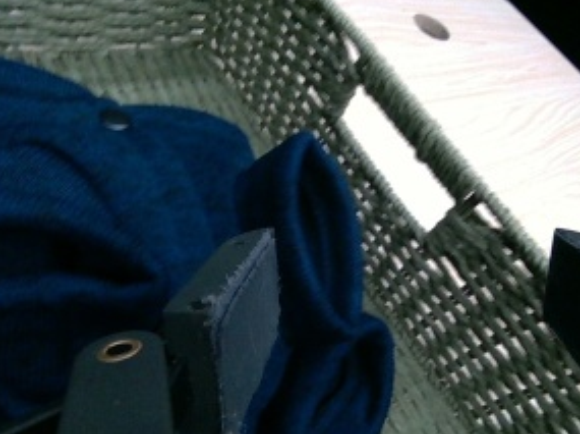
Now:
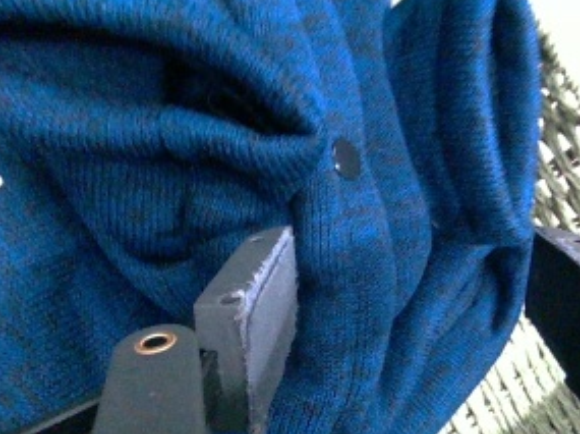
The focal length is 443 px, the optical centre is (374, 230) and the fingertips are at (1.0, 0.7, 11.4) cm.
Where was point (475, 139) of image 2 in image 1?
[296, 265]
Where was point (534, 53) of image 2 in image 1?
[346, 196]
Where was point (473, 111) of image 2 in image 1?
[291, 245]
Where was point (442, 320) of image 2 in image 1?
[314, 417]
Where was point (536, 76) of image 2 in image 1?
[351, 211]
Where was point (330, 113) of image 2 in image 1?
[182, 257]
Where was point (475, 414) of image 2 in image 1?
out of view
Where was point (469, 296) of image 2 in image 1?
[346, 394]
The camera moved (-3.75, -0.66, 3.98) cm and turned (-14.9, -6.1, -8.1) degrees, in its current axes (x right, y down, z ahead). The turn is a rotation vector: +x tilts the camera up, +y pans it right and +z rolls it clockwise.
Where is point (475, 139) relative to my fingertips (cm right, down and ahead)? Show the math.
Same point in image 1: (296, 265)
Lens distortion: small
Without the rotation = (296, 265) rotated by (14.9, 6.1, 8.1) degrees = (347, 141)
Disparity in x = 347 - 475 = -128 px
Pixels from centre = 347 - 374 = -27 px
Depth = (focal length * move right - pixels from centre * move ahead) / disparity = (443 * (-3.75) - (-27) * 3.98) / (-128) = (-1661.25 - (-107.46)) / (-128) = -1553.79 / (-128) = 12.1 cm
Right of the camera = (x - centre x) * depth / focal length = (475 - 374) * 12.1 / 443 = 2.8 cm
Down from the camera = (y - centre y) * depth / focal length = (139 - 230) * 12.1 / 443 = -2.5 cm
Offset = (right, down, depth) - fingertips = (2.8, -2.5, 12.1) - (1.0, 0.7, 11.4) = (1.8, -3.2, 0.7) cm
Between the fingers? no
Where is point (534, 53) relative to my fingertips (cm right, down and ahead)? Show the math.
Same point in image 1: (346, 196)
Lens distortion: small
Without the rotation = (346, 196) rotated by (14.9, 6.1, 8.1) degrees = (407, 75)
Disparity in x = 407 - 534 = -127 px
Pixels from centre = 407 - 374 = 33 px
Depth = (focal length * move right - pixels from centre * move ahead) / disparity = (443 * (-3.75) - 33 * 3.98) / (-127) = (-1661.25 - 131.34) / (-127) = -1792.59 / (-127) = 14.1 cm
Right of the camera = (x - centre x) * depth / focal length = (534 - 374) * 14.1 / 443 = 5.1 cm
Down from the camera = (y - centre y) * depth / focal length = (53 - 230) * 14.1 / 443 = -5.6 cm
Offset = (right, down, depth) - fingertips = (5.1, -5.6, 14.1) - (1.0, 0.7, 11.4) = (4.1, -6.3, 2.7) cm
Between the fingers? no
